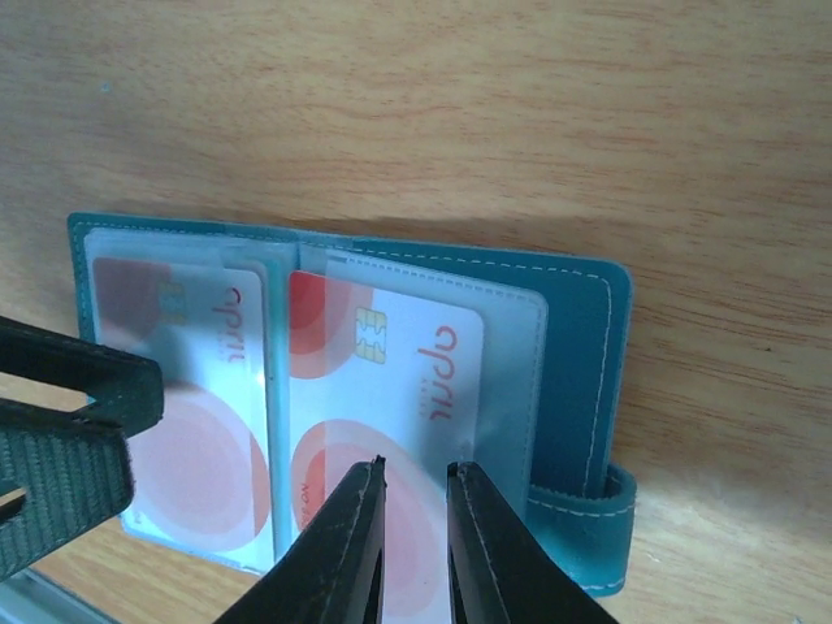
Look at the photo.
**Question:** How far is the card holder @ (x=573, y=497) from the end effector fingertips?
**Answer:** 30 millimetres

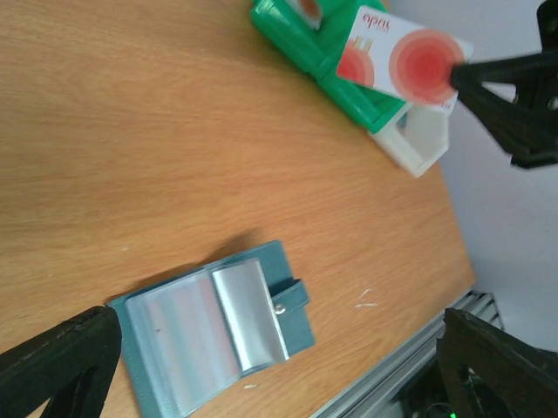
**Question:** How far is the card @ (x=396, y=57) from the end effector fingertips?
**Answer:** 211 millimetres

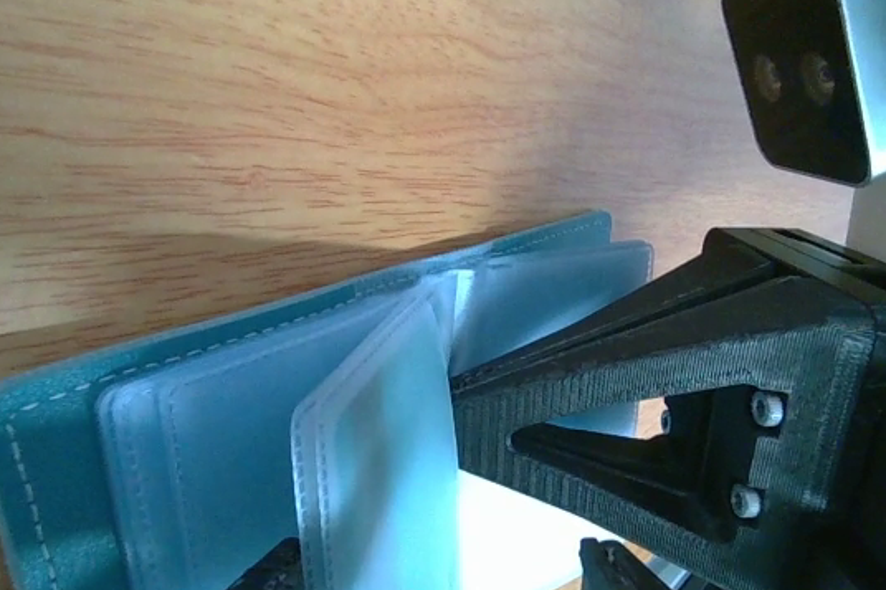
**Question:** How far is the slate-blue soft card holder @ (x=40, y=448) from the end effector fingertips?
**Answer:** 57 millimetres

